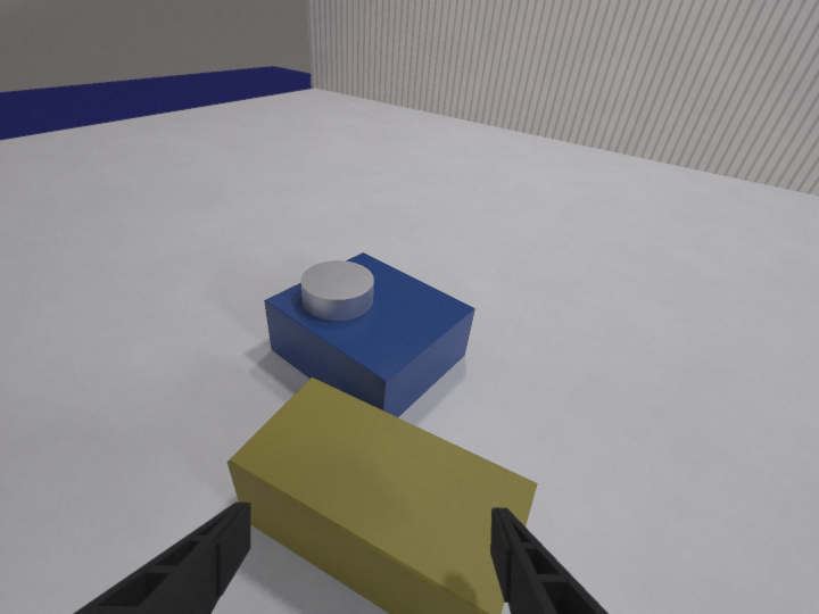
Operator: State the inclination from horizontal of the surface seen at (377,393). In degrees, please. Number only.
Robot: 90
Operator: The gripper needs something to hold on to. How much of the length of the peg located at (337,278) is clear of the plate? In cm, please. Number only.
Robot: 1.4
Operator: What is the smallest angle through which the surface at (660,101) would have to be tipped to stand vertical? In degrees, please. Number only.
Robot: 0
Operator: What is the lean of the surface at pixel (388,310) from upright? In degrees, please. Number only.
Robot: 90
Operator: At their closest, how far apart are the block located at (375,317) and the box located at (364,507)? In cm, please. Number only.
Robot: 1.9
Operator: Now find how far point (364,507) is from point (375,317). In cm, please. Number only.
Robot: 11.0
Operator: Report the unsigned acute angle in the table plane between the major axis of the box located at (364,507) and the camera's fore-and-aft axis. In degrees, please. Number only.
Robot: 67
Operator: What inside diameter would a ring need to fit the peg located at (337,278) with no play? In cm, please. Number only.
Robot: 4.0
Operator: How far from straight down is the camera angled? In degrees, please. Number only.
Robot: 54
